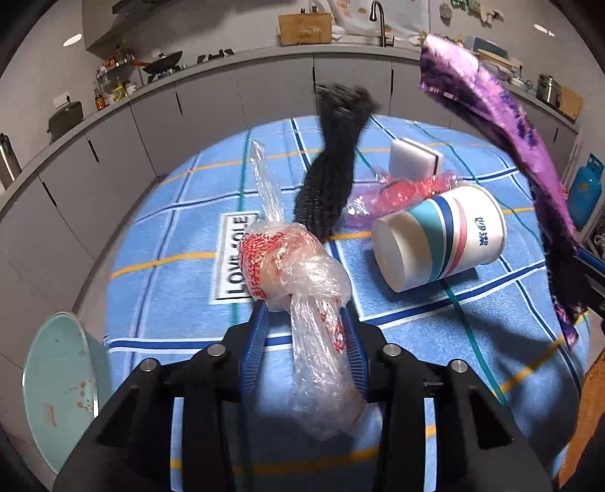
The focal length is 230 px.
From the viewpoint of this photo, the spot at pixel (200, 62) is 41in away.
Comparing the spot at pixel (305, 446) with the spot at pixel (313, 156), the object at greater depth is the spot at pixel (313, 156).
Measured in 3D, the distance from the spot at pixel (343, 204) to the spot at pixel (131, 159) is 66in.
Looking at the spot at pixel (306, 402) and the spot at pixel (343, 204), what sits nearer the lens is the spot at pixel (306, 402).
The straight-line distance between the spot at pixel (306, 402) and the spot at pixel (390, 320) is 3in.
